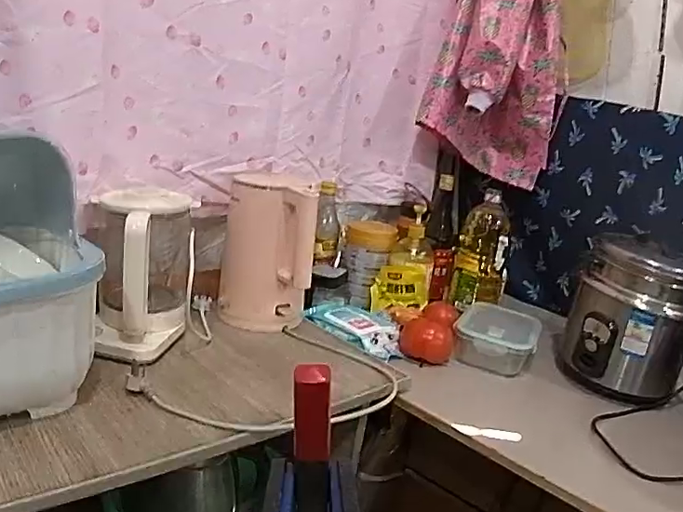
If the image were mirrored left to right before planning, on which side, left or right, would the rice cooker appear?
left

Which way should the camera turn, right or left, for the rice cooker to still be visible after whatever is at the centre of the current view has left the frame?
right

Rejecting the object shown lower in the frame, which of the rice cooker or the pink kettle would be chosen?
the pink kettle

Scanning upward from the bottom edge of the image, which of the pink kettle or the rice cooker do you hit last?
the pink kettle

